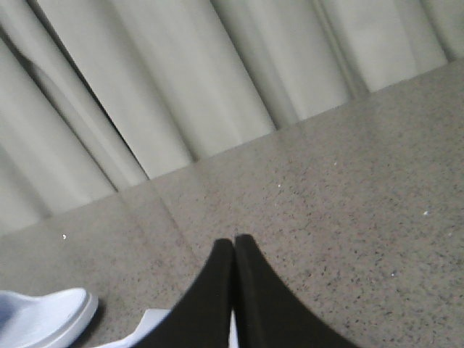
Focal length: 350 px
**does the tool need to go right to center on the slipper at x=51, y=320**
no

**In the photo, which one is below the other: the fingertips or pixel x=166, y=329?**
Pixel x=166, y=329 appears below the fingertips in the photo.

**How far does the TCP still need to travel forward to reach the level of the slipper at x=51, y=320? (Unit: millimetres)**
That'd be 184 millimetres.

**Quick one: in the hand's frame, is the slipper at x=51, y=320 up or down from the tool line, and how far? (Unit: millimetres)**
Shift 198 millimetres down.

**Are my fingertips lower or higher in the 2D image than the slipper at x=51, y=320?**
The fingertips are higher in the 2D image.

